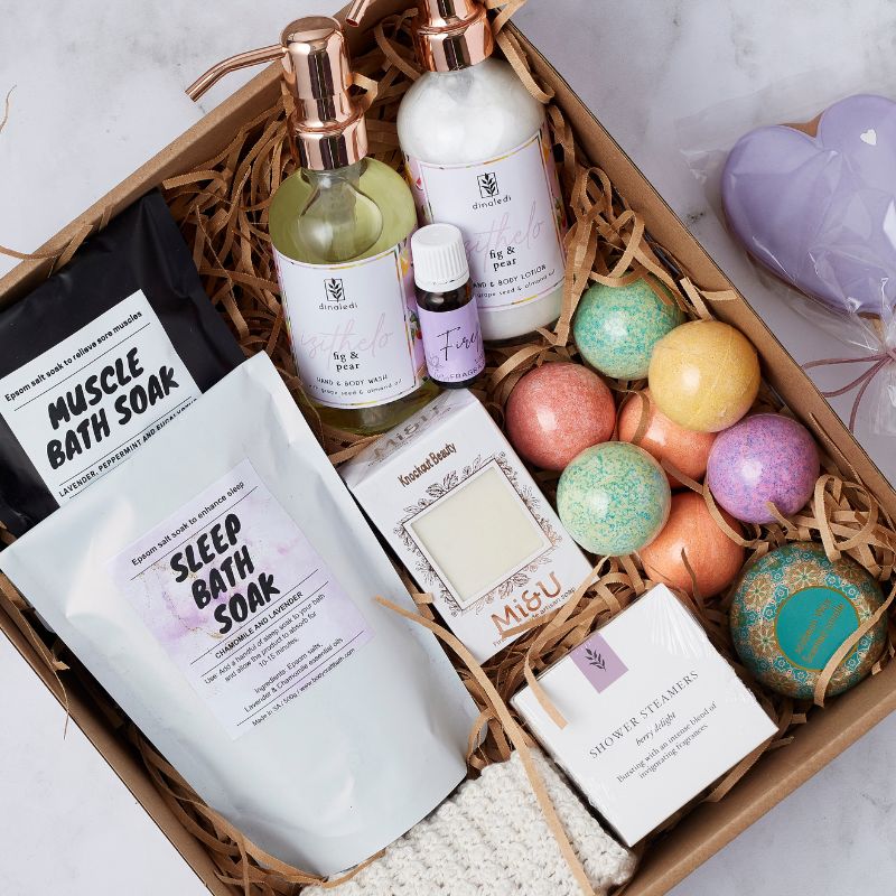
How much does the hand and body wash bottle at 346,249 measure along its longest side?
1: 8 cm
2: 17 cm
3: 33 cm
2: 17 cm
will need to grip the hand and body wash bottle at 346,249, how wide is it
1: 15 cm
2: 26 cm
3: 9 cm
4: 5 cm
4: 5 cm
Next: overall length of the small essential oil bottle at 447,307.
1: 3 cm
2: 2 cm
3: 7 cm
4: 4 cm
3: 7 cm
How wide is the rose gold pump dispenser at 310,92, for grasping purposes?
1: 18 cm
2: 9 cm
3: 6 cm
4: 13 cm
3: 6 cm
